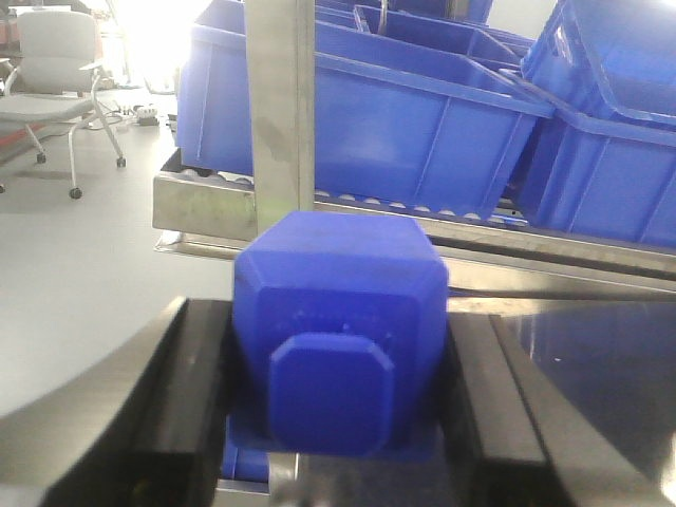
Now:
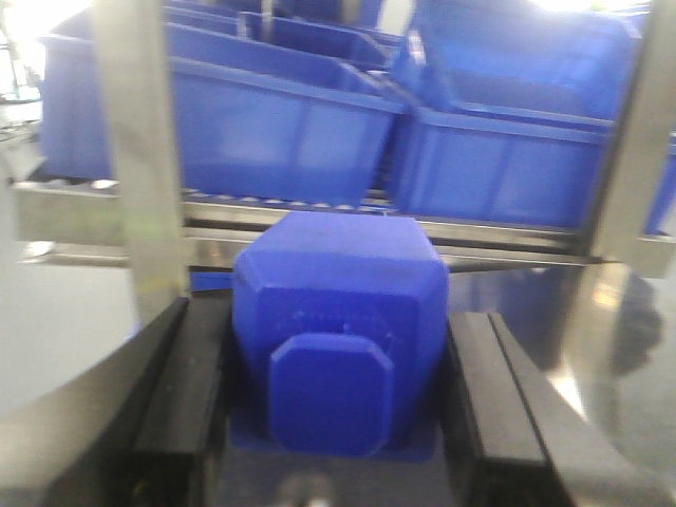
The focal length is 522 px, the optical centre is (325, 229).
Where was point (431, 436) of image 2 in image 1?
on the gripper
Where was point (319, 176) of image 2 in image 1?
[448, 182]
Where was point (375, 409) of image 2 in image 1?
on the gripper
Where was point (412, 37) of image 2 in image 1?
[558, 34]
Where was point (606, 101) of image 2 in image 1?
out of view
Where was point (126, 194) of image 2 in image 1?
[262, 191]
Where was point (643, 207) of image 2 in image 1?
out of view
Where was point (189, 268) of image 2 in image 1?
hidden
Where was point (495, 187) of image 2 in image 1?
[652, 206]
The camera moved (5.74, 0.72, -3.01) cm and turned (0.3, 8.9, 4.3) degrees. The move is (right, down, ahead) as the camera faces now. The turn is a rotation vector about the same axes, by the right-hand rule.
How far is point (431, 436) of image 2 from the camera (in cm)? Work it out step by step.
In image 1: it moves with the camera, so can't triangulate
Depth ≈ 10.5 cm
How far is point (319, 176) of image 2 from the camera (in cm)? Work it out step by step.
In image 1: (448, 182)
Lens distortion: small
Corrected for the turn = (448, 182) rotated by (-0.3, -8.9, -4.3) degrees = (361, 180)
Shift in x = 361 − 319 = 42 px
Pixels from centre = 361 − 325 = 36 px
Depth = (focal length × move right − pixels from centre × move ahead) ÷ shift = (522 × 5.74 − 36 × (-3.01)) ÷ 42 = (2996.28 − (-108.36)) ÷ 42 = 3104.64 ÷ 42 = 73.9 cm
